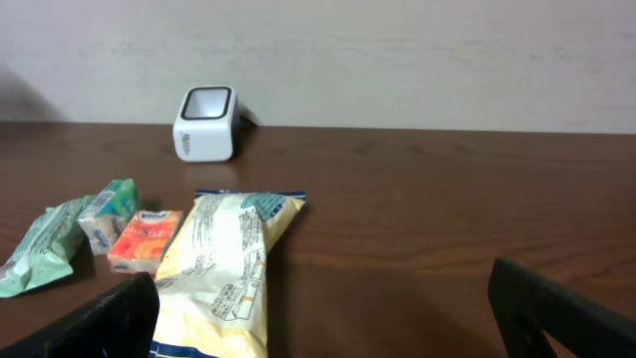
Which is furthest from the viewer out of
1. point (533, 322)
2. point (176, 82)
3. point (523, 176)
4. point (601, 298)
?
point (176, 82)

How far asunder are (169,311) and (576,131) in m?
0.687

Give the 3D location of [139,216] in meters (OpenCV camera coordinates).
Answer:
(-0.192, 0.040, 0.347)

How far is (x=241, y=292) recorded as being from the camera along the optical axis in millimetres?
232

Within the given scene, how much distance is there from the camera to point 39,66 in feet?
2.000

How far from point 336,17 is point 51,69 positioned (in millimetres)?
548

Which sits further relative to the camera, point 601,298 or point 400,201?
point 400,201

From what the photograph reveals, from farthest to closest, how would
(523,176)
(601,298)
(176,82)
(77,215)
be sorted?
(176,82), (523,176), (77,215), (601,298)

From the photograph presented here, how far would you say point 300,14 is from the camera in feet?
1.703

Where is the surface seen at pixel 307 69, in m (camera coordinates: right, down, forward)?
(-0.017, -0.190, 0.564)

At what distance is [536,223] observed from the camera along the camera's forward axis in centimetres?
37.0

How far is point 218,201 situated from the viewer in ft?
1.071

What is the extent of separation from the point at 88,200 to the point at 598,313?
1.415ft

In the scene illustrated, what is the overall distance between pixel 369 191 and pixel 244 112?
312 mm

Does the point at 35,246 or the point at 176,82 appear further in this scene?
the point at 176,82

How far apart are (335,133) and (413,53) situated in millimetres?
186

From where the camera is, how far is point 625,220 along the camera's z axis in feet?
1.217

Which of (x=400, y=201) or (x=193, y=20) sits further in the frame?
(x=193, y=20)

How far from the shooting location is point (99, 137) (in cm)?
59.5

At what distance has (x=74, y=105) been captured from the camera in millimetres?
646

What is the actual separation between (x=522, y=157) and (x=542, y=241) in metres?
0.200

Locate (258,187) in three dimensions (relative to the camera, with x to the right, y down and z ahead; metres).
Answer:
(-0.081, 0.011, 0.446)

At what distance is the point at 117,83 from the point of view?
2.011ft
